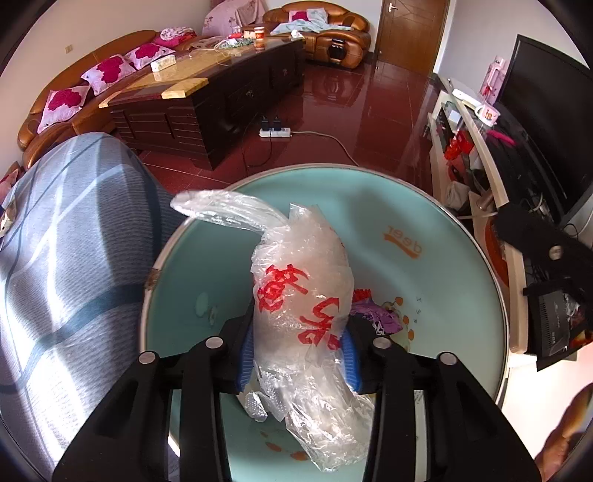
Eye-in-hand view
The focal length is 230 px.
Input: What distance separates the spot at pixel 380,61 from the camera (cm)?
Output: 232.5
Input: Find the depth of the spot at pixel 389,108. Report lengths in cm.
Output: 143.7
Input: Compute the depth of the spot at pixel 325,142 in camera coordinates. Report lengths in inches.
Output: 44.2
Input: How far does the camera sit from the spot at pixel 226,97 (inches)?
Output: 33.4
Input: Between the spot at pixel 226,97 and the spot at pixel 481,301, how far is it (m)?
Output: 1.107
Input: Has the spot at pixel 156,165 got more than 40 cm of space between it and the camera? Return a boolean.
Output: True
